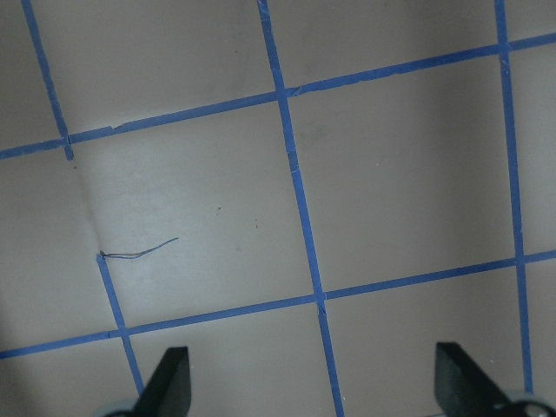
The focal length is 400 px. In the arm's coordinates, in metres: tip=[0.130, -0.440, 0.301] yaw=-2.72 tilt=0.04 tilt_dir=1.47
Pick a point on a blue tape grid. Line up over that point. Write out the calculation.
Blue tape grid: at (301, 200)
Spot straight below the gripper: (296, 218)
Error right in the picture ≈ 0.005 m
Error up in the picture ≈ 0.022 m
Picture right, in the arm's axes = (cos(yaw), sin(yaw)) = (cos(-2.72), sin(-2.72)) = (-0.912, -0.409)
Picture up, in the arm's axes = (-sin(yaw), cos(yaw)) = (0.409, -0.912)
Move = error right · picture right + error up · picture up = 0.005 · (-0.912, -0.409) + 0.022 · (0.409, -0.912) = (0.004, -0.022) m
New position = tip + move = (0.130, -0.440) + (0.004, -0.022) = (0.134, -0.462) m
Length of the move = √(0.004² + (-0.022)²) = 0.022 m
Lined up before moving (within 0.02 m)? 0.022 ≥ 0.02, so no
